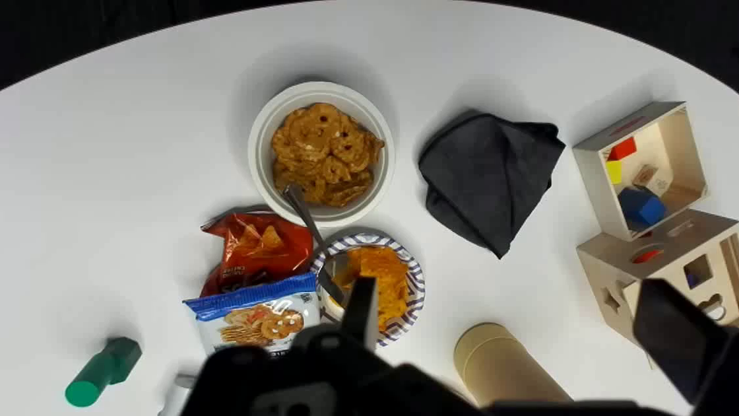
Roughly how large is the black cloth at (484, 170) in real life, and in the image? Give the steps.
Physical size: about 14.5 cm
Edges: (448, 227), (516, 123)
Size in the image = sqrt((516 - 448)^2 + (227 - 123)^2) = 124 px
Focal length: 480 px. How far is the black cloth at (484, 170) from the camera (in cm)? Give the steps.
Depth = focal length * physical size / size in the image = 480 * 14.5 / 124 = 56.1 cm
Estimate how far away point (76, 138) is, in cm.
51.2
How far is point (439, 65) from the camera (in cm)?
57.7
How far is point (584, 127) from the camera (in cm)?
63.9
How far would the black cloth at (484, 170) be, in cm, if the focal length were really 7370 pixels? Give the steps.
Depth = focal length * physical size / size in the image = 7370 * 14.5 / 124 = 861.8 cm
